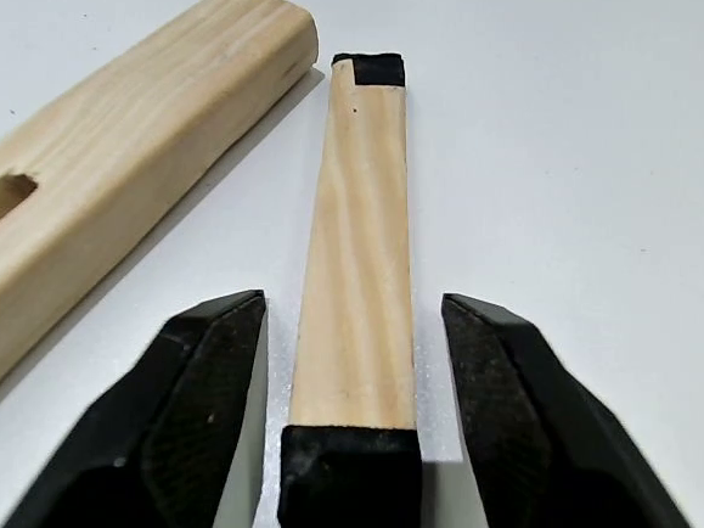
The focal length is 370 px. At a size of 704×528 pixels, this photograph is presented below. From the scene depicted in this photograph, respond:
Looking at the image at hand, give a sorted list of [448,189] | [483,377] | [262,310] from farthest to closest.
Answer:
[448,189] → [262,310] → [483,377]

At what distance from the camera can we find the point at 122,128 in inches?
4.24

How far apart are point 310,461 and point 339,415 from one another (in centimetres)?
1.0

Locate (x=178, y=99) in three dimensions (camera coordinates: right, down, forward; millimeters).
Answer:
(-53, -50, 115)

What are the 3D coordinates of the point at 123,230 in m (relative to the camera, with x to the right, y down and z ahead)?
(-0.064, -0.009, 0.105)

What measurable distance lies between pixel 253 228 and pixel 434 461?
0.086 m

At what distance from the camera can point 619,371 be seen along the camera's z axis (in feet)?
0.326

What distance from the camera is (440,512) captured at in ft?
0.276

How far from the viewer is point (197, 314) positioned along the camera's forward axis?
2.97 inches

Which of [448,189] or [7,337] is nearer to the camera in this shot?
[7,337]

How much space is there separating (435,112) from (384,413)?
11.3cm

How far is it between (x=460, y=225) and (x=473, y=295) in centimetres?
2.5

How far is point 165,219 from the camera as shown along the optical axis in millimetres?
120

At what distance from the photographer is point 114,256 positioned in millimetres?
106

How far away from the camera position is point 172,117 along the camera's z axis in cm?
11.1

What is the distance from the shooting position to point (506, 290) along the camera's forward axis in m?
0.110

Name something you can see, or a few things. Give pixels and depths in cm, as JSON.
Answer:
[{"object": "short crossbar", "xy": [359, 242], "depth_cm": 10.0}]

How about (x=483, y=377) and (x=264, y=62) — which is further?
(x=264, y=62)
